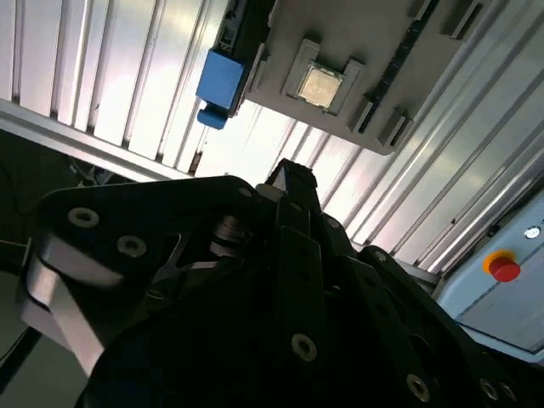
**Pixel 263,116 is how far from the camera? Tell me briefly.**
Pixel 263,116 appears at a camera distance of 361 millimetres.

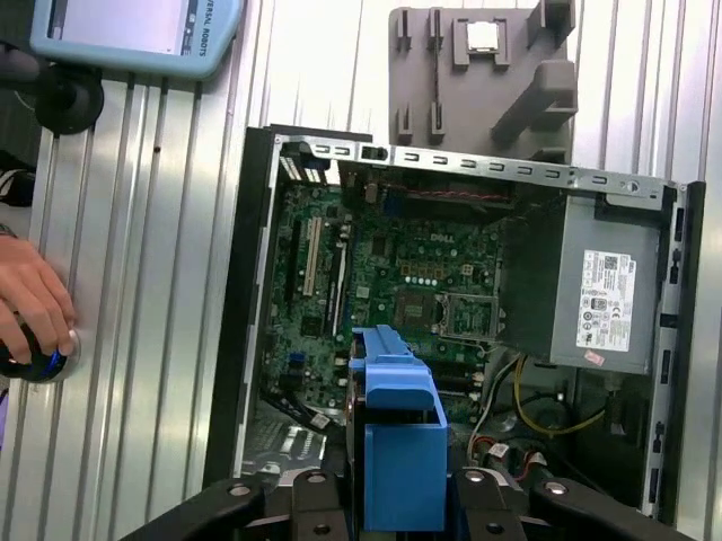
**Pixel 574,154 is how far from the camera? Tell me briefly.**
Pixel 574,154 appears at a camera distance of 523 millimetres.

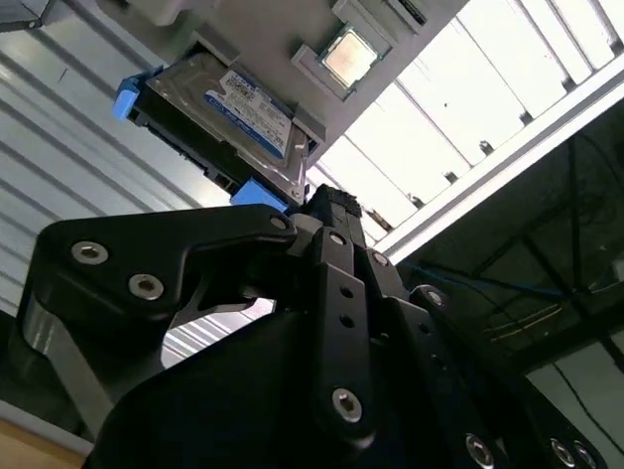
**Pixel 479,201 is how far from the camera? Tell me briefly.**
Pixel 479,201 appears at a camera distance of 391 millimetres.

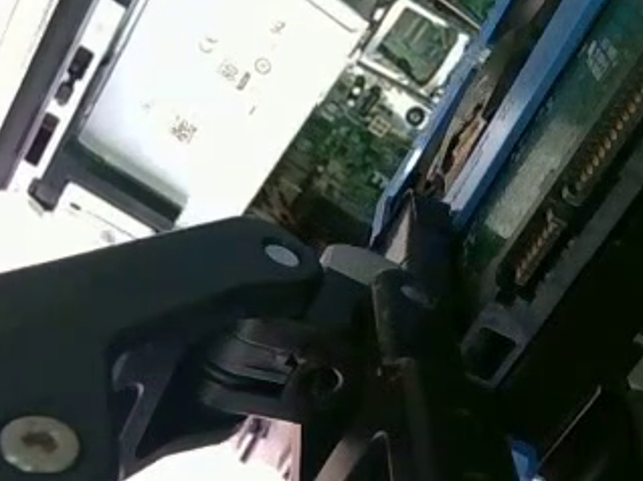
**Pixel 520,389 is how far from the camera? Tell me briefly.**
Pixel 520,389 appears at a camera distance of 117 millimetres.

